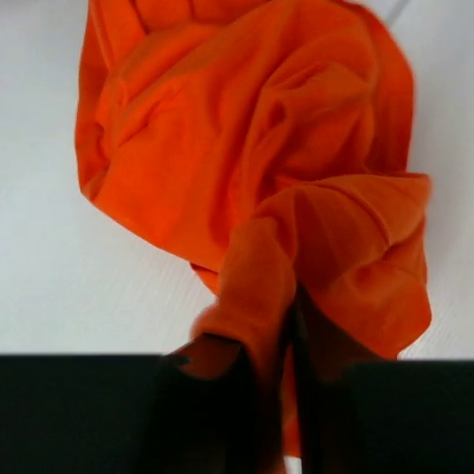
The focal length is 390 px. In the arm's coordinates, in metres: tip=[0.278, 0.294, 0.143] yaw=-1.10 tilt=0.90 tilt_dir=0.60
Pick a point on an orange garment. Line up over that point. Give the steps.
Orange garment: pixel (244, 123)
Going straight down, the gripper lands at: (312, 262)
Error right in the picture: about -0.035 m
Error up in the picture: about 0.086 m
Picture right, in the arm's axes = (cos(yaw), sin(yaw)) = (cos(-1.10), sin(-1.10)) = (0.454, -0.891)
Picture up, in the arm's axes = (-sin(yaw), cos(yaw)) = (0.891, 0.454)
Move = error right * picture right + error up * picture up = -0.035 * (0.454, -0.891) + 0.086 * (0.891, 0.454) = (0.061, 0.070) m
Target = tip + move = (0.278, 0.294) + (0.061, 0.070) = (0.339, 0.364) m
Distance to move = sqrt(0.061^2 + 0.070^2) = 0.093 m
Lined up to begin with (within 0.02 m)? 0.093 >= 0.02, so no
